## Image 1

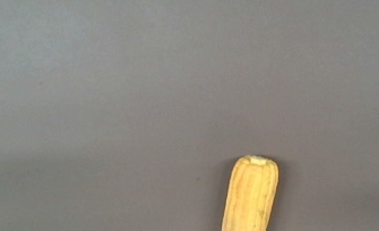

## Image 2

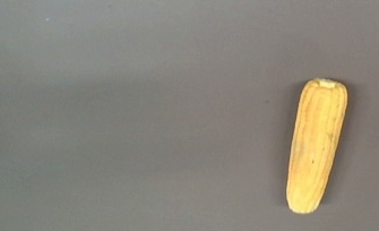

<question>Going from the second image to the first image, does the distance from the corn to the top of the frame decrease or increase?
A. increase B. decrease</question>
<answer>A. increase</answer>
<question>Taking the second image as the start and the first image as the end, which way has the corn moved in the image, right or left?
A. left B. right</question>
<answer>A. left</answer>
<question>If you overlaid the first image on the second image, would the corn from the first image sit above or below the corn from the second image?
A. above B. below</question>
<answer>B. below</answer>
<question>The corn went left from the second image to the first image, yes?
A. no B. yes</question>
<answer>B. yes</answer>
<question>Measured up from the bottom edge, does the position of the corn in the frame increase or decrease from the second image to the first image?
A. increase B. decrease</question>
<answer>B. decrease</answer>
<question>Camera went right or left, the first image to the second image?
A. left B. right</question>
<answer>A. left</answer>
